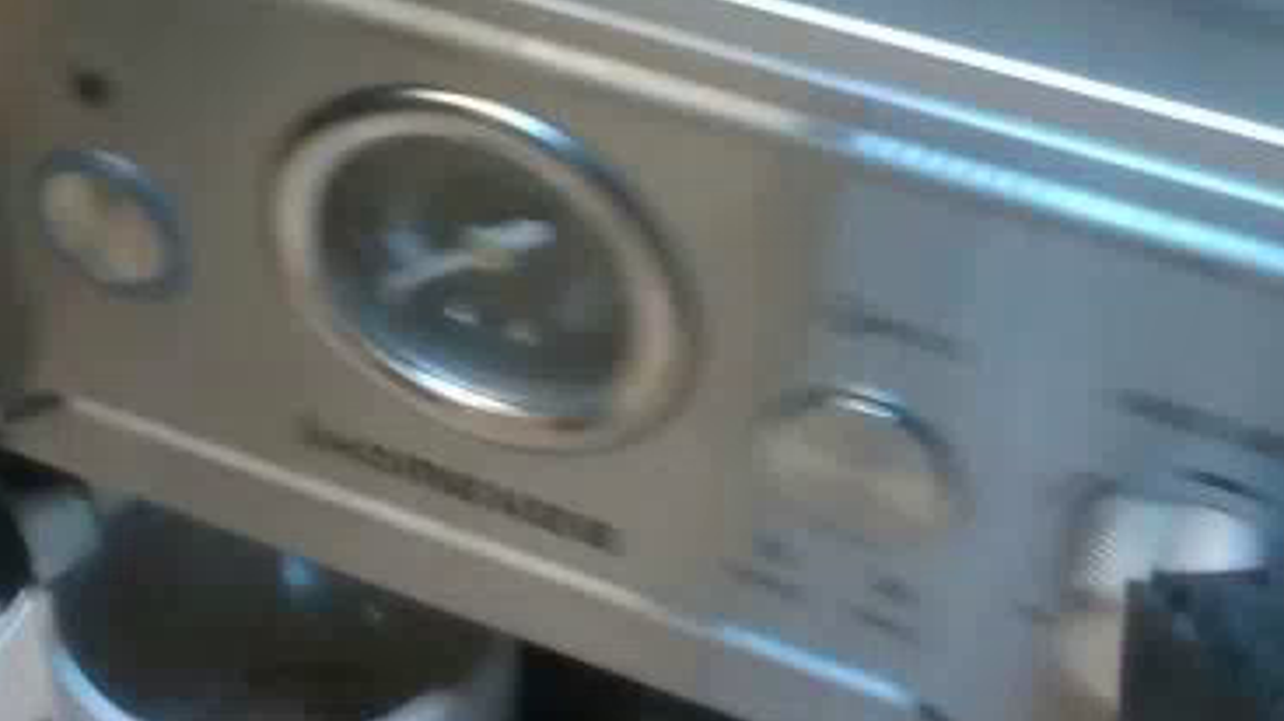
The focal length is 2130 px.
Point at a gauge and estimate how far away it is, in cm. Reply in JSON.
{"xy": [467, 250], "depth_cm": 21.6}
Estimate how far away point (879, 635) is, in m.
0.22
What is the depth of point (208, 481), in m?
0.26
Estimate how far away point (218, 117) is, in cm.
21.4
